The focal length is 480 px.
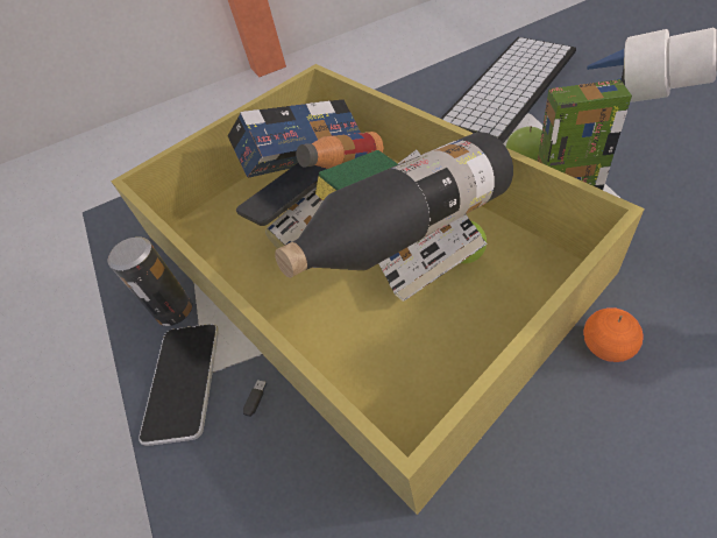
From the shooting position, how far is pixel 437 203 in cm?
51.2

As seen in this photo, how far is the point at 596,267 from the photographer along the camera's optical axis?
512 millimetres

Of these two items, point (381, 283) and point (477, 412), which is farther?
point (381, 283)

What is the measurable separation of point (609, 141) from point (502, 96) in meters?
0.34

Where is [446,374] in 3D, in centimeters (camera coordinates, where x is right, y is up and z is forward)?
(10.6, -12.5, 57.9)

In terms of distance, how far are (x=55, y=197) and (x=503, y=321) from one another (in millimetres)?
2597

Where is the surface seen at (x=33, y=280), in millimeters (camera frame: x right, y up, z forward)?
(-1397, -45, 2153)

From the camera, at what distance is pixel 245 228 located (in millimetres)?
789

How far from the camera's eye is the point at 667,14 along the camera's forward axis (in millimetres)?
1025

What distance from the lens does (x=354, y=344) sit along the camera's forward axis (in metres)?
0.62

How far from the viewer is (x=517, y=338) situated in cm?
46.5

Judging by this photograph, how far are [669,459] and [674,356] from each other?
122 mm

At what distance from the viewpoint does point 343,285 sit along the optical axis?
26.99 inches

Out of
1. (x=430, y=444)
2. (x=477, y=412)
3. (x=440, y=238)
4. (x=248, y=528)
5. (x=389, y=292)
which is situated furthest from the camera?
(x=389, y=292)

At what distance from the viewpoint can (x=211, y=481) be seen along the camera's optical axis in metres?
0.55

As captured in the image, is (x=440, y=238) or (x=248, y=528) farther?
(x=440, y=238)

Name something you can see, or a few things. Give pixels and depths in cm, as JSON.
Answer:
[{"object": "bottle", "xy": [338, 149], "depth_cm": 65.3}, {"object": "keyboard", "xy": [509, 87], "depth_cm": 90.2}, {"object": "phone", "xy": [180, 386], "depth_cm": 61.8}]

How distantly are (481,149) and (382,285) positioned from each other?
22.9cm
